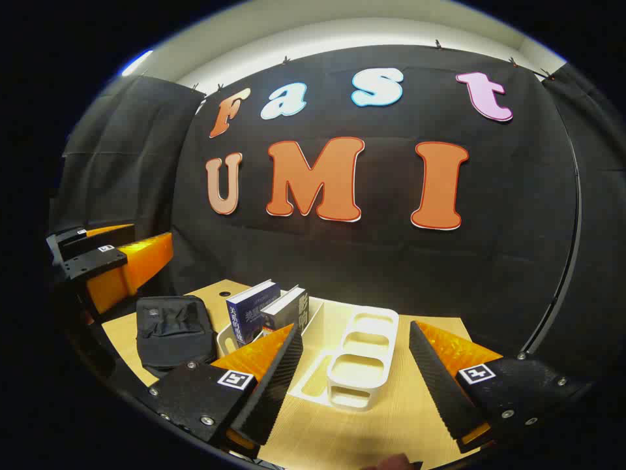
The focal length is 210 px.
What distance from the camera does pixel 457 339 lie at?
9.0 cm

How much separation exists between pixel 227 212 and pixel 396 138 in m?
0.775

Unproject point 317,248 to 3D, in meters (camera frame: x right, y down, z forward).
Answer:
(0.014, 0.053, 0.743)

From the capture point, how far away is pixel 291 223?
2.492 feet

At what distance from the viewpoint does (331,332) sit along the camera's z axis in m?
0.481

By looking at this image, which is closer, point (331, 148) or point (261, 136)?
point (331, 148)

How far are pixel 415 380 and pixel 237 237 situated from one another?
0.918 m

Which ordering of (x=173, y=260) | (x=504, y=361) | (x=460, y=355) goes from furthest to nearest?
(x=173, y=260), (x=460, y=355), (x=504, y=361)

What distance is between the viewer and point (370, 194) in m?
0.600

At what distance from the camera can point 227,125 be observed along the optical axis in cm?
84.6

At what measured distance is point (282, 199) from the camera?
743mm

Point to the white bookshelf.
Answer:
[353, 365]

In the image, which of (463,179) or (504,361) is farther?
(463,179)

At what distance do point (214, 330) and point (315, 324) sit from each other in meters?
0.350

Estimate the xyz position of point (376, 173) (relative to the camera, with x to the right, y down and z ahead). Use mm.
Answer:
(181, -206, 576)

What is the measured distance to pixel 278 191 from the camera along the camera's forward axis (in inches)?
29.19

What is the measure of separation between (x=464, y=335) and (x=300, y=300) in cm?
53.5

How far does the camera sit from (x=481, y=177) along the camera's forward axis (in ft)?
1.458
